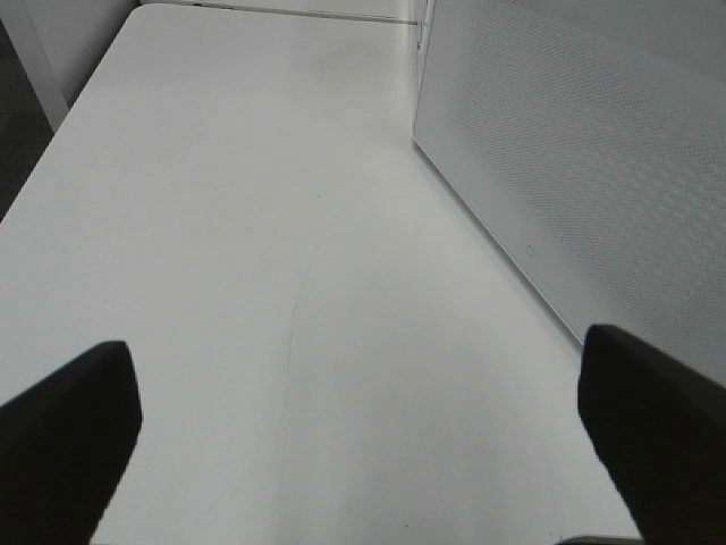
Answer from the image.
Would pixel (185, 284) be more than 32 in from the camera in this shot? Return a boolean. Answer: False
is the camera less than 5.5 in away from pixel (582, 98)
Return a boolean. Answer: False
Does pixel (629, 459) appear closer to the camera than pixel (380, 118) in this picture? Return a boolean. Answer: True
